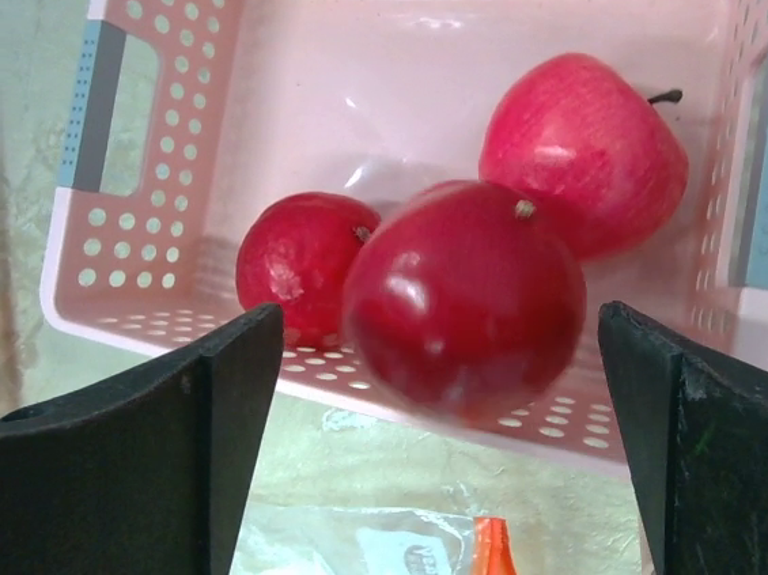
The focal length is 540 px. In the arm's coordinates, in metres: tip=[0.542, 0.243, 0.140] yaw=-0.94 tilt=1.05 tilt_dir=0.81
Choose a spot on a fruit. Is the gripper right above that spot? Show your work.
Fruit: at (575, 139)
Going straight down, the gripper lands at: (439, 312)
Offset right in the picture: about 0.036 m
Offset up in the picture: about 0.060 m
Picture right, in the arm's axes = (cos(yaw), sin(yaw)) = (cos(-0.94), sin(-0.94)) = (0.590, -0.808)
Picture up, in the arm's axes = (-sin(yaw), cos(yaw)) = (0.808, 0.590)
Move = offset right * picture right + offset up * picture up = 0.036 * (0.590, -0.808) + 0.060 * (0.808, 0.590) = (0.070, 0.006) m
Goal = tip + move = (0.542, 0.243) + (0.070, 0.006) = (0.612, 0.249) m
Distance to move = sqrt(0.070^2 + 0.006^2) = 0.070 m
Lined up (within 0.02 m)? 0.070 >= 0.02, so no
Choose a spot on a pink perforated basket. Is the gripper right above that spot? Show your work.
Pink perforated basket: at (340, 57)
Going straight down, the gripper lands at: (439, 312)
Offset right in the picture: about -0.092 m
Offset up in the picture: about 0.145 m
Picture right, in the arm's axes = (cos(yaw), sin(yaw)) = (cos(-0.94), sin(-0.94)) = (0.590, -0.808)
Picture up, in the arm's axes = (-sin(yaw), cos(yaw)) = (0.808, 0.590)
Move = offset right * picture right + offset up * picture up = -0.092 * (0.590, -0.808) + 0.145 * (0.808, 0.590) = (0.063, 0.160) m
Goal = tip + move = (0.542, 0.243) + (0.063, 0.160) = (0.605, 0.403) m
Distance to move = sqrt(0.063^2 + 0.160^2) = 0.172 m
Lined up (within 0.02 m)? 0.172 >= 0.02, so no
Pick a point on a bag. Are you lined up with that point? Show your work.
Bag: at (282, 540)
Going straight down, the gripper lands at: (439, 312)
Offset right in the picture: about -0.134 m
Offset up in the picture: about -0.120 m
Picture right, in the arm's axes = (cos(yaw), sin(yaw)) = (cos(-0.94), sin(-0.94)) = (0.590, -0.808)
Picture up, in the arm's axes = (-sin(yaw), cos(yaw)) = (0.808, 0.590)
Move = offset right * picture right + offset up * picture up = -0.134 * (0.590, -0.808) + (-0.120) * (0.808, 0.590) = (-0.176, 0.037) m
Goal = tip + move = (0.542, 0.243) + (-0.176, 0.037) = (0.366, 0.280) m
Distance to move = sqrt((-0.176)^2 + 0.037^2) = 0.180 m
Lined up (within 0.02 m)? 0.180 >= 0.02, so no
